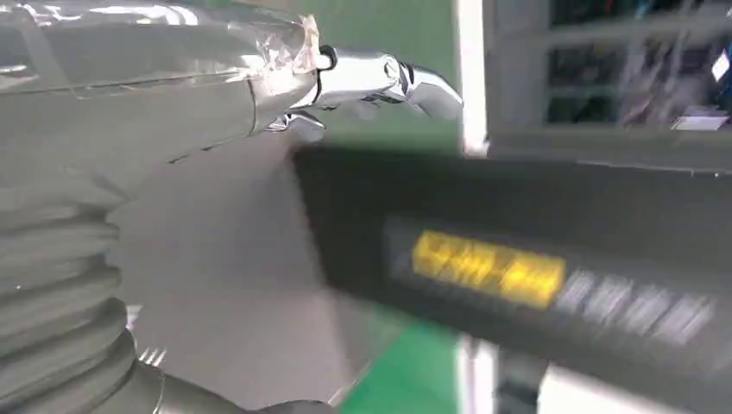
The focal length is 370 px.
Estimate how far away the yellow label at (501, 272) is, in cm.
24.3
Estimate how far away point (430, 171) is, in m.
0.234
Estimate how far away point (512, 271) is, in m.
0.228
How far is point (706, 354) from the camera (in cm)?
18.2
